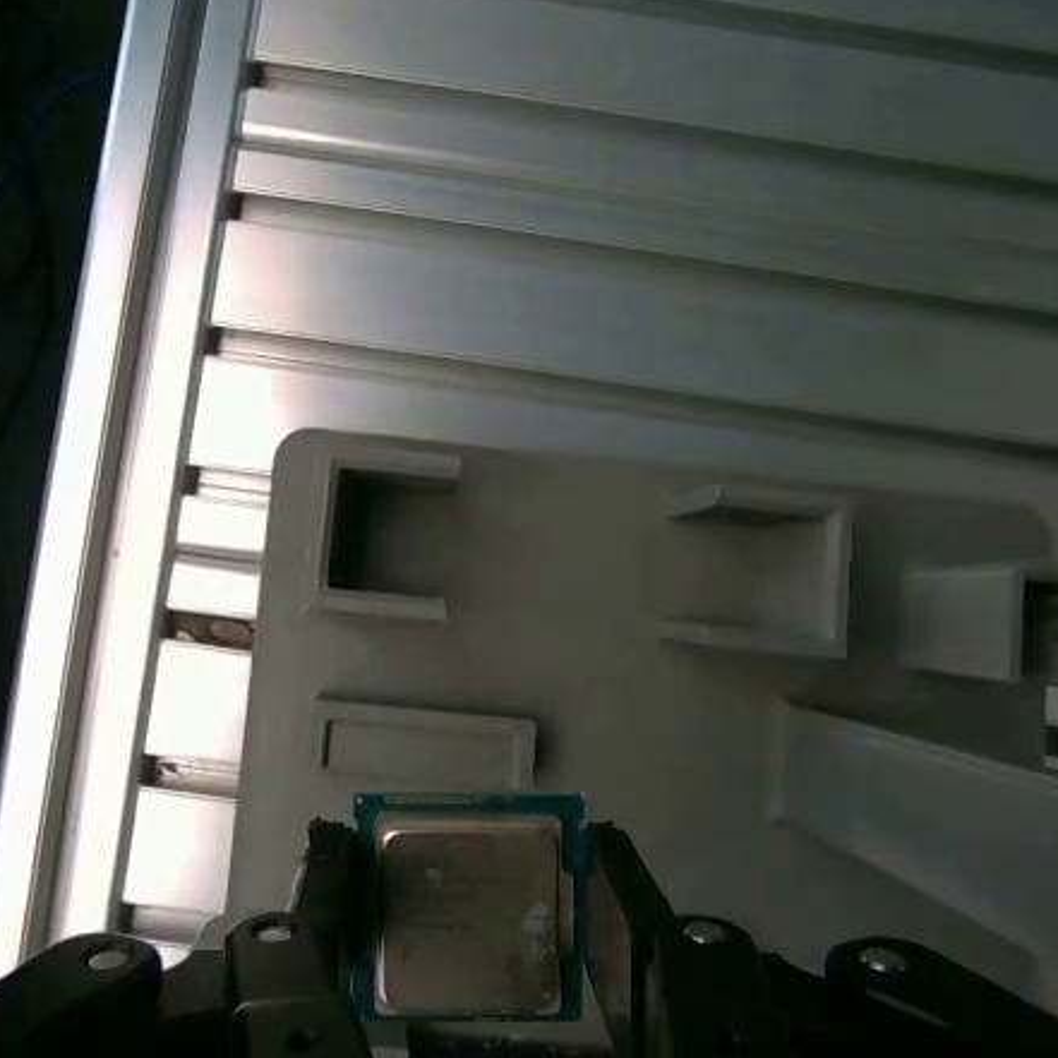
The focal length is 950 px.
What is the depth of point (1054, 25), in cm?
28.5
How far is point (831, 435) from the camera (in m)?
0.271
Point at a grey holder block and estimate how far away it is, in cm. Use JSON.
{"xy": [771, 581], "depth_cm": 25.1}
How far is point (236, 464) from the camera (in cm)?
26.4
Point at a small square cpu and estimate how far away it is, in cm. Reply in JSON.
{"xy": [478, 874], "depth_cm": 14.9}
